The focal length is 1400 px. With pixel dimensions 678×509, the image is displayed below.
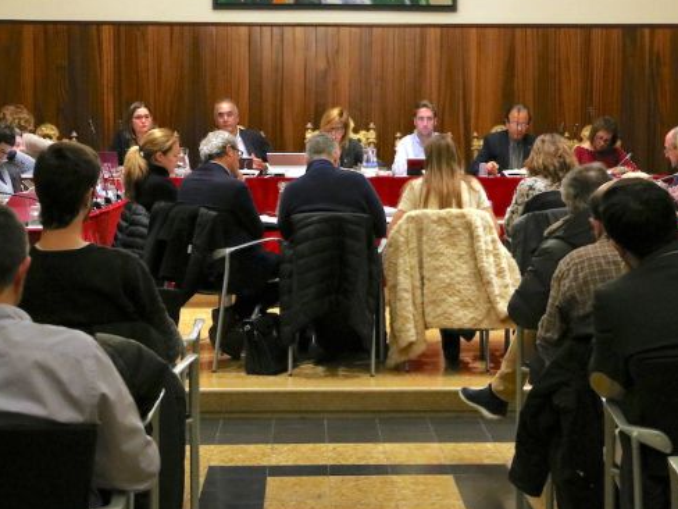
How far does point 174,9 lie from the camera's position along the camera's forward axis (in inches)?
513

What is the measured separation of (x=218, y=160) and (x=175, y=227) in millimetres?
510

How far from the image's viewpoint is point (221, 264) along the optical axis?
7.13 metres

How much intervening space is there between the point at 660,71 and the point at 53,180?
10.2m

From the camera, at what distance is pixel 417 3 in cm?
1300

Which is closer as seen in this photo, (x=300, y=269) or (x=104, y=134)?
(x=300, y=269)

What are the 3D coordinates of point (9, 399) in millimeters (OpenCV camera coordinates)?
(-617, 271, 2630)

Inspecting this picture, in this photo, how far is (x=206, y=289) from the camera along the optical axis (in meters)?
7.19

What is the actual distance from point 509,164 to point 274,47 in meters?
2.65

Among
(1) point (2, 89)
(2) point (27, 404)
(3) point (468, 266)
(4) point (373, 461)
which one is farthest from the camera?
(1) point (2, 89)

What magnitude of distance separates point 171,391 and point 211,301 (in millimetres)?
6048

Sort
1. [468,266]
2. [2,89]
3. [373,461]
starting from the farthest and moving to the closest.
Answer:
[2,89], [468,266], [373,461]

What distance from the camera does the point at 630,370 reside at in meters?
3.50

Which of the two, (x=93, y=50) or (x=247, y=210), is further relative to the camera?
(x=93, y=50)

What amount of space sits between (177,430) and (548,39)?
9781mm

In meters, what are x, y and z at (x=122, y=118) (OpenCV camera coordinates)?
(-2.00, -1.25, 13.03)

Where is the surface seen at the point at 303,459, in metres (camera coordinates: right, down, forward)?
(-0.15, 0.86, 5.87)

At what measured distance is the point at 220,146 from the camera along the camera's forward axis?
7.32 m

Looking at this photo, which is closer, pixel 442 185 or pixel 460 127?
pixel 442 185

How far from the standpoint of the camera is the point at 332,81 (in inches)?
517

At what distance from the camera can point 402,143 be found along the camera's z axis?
11.7 m

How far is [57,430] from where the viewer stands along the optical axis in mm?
2533

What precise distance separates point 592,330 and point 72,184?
1.54 meters
